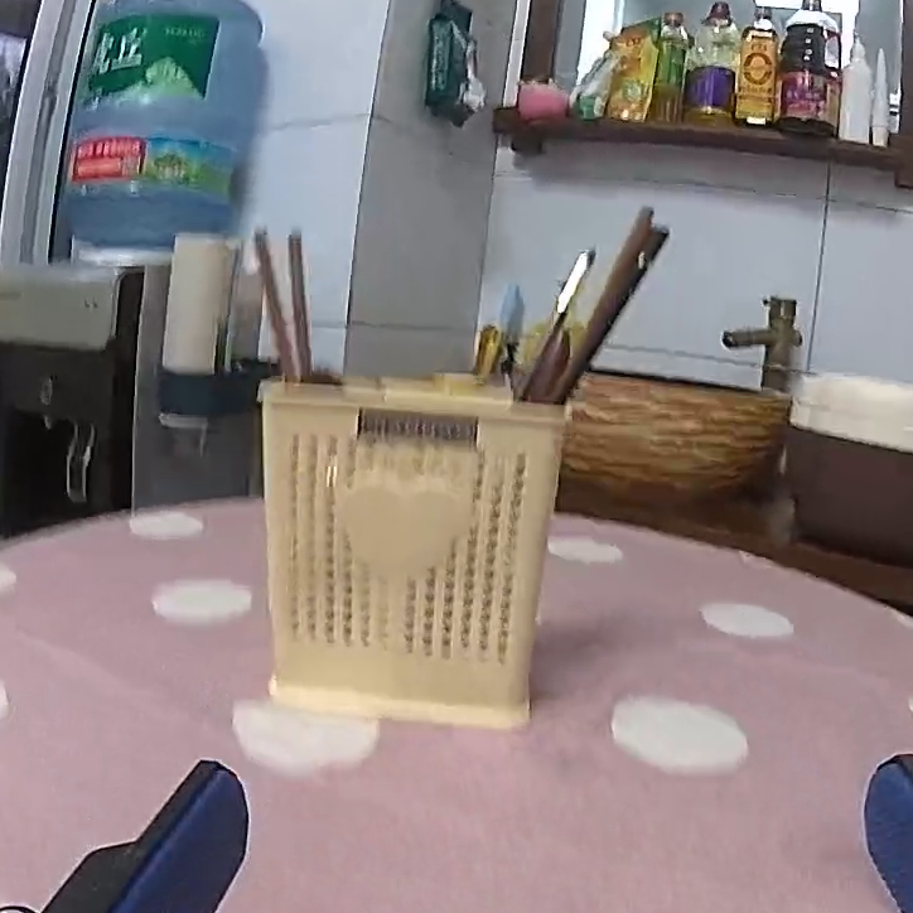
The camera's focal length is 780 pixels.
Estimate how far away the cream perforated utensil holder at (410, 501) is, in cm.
36.3
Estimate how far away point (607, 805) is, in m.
0.316
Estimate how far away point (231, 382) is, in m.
0.897
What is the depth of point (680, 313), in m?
1.243
